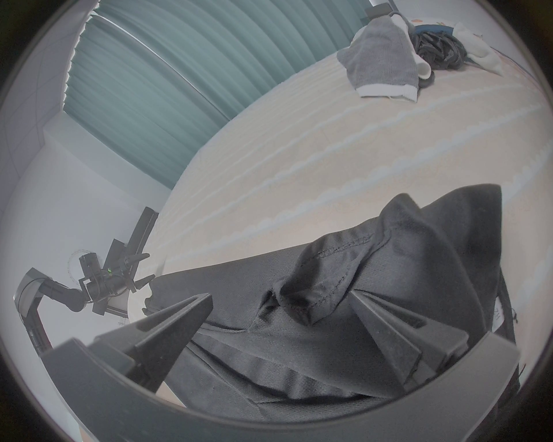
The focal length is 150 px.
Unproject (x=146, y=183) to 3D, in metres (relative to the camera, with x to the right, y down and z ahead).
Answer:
(-1.997, -0.575, 1.809)

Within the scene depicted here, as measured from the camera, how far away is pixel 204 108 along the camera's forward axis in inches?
47.37

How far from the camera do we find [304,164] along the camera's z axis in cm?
20.3

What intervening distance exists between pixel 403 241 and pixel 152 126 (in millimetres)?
2237

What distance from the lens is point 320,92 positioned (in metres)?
0.310

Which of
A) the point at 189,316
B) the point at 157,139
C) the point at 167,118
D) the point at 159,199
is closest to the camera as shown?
the point at 189,316

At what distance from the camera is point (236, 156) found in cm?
40.4

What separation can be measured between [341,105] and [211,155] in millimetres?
622

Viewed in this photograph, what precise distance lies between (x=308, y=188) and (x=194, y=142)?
1923 millimetres

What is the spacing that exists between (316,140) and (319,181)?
91mm

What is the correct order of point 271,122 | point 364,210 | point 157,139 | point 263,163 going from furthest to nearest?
1. point 157,139
2. point 271,122
3. point 263,163
4. point 364,210

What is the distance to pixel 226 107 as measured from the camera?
3.982ft

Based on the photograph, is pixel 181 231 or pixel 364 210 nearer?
pixel 364 210

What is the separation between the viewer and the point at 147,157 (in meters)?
1.583

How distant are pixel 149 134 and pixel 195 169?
1.432 metres

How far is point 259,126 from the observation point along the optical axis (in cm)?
43.1

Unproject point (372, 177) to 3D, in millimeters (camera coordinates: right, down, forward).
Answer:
(97, -44, 131)

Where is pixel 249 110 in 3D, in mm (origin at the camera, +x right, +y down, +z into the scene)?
(-160, -654, 757)

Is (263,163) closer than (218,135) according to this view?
Yes

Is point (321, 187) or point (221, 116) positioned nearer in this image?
point (321, 187)

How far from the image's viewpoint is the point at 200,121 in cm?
131.4

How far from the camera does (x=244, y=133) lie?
19.55 inches

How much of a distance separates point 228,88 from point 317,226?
160.7 cm
